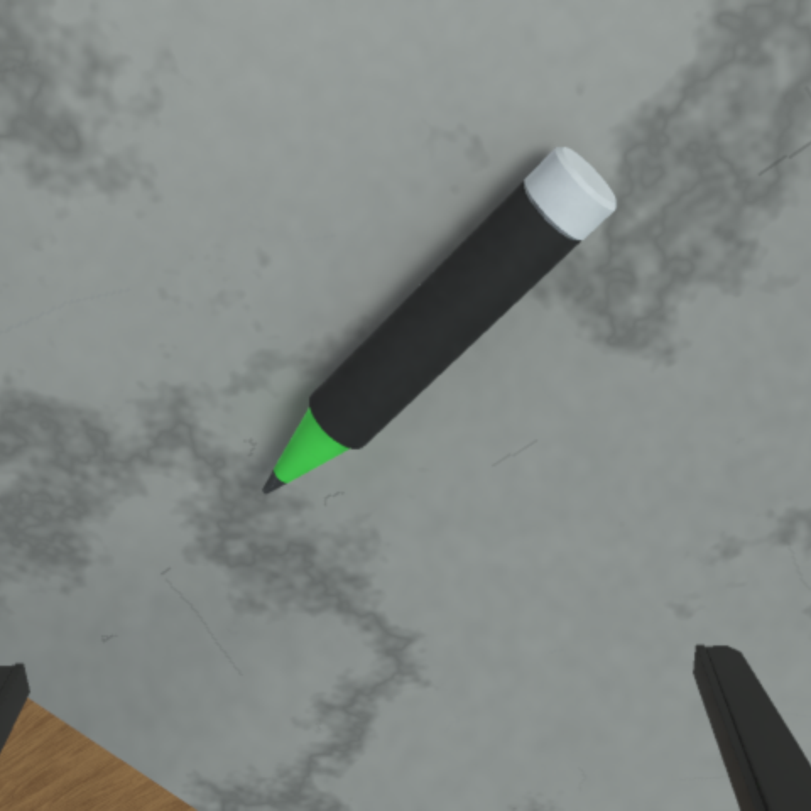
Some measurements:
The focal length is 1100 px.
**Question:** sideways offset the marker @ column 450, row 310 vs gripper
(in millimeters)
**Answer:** 13 millimeters to the right

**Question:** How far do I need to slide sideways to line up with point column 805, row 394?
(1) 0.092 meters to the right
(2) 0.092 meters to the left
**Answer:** (1)

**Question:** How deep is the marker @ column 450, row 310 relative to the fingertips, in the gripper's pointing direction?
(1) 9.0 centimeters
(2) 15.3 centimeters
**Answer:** (1)

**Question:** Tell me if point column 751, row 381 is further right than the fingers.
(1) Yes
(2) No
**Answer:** (1)

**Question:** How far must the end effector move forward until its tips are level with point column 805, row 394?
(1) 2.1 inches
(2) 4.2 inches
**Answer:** (2)

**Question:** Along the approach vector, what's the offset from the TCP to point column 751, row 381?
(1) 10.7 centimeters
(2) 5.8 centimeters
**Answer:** (1)

